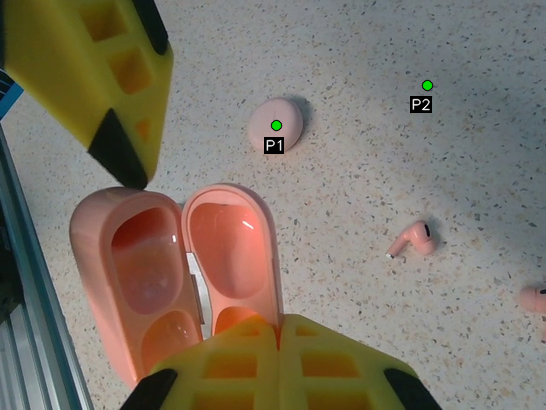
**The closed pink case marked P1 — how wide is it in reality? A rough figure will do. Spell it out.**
Five centimetres

